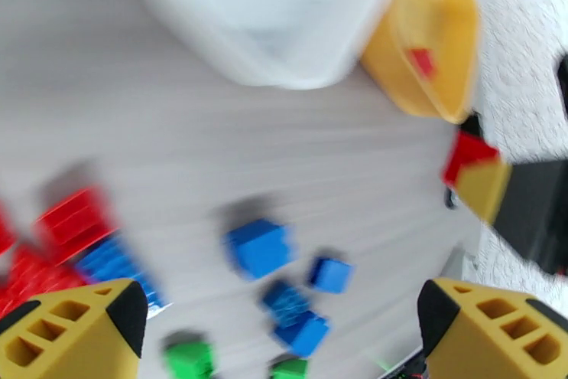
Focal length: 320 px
Distance from the end of the fingers to the yellow tub seen at (420,52), please. Use millimeters. Tell me briefly. Approximately 334 mm.
How far do the arm's fingertips sit from the white plastic tub seen at (280,5)? Use millimeters. Answer in a sentence. The white plastic tub seen at (280,5) is 245 mm away.
